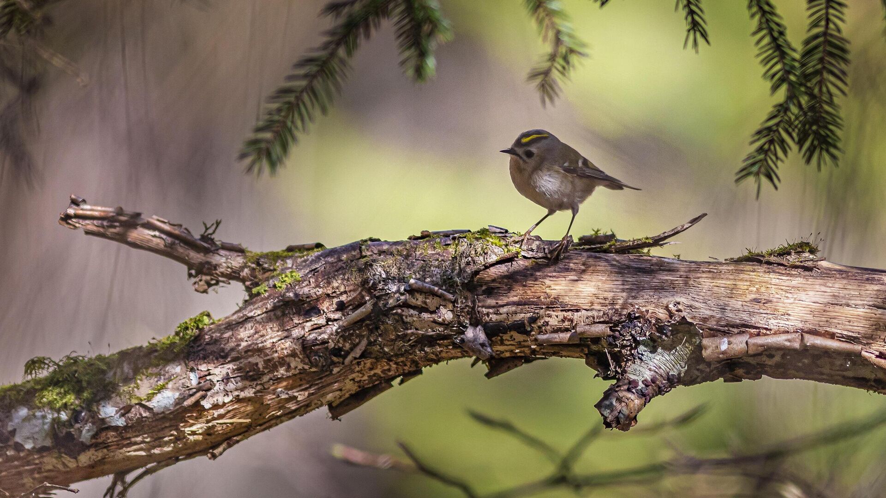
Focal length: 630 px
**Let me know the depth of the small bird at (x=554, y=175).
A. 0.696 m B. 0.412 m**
B

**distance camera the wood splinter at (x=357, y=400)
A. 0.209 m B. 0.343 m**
B

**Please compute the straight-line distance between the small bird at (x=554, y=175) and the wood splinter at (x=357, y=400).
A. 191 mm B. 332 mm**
A

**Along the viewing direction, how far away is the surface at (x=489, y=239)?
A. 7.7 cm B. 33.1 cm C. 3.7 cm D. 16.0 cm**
B

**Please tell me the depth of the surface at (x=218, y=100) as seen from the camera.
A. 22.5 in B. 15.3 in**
A

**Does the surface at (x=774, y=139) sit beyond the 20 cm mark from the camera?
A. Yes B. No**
A

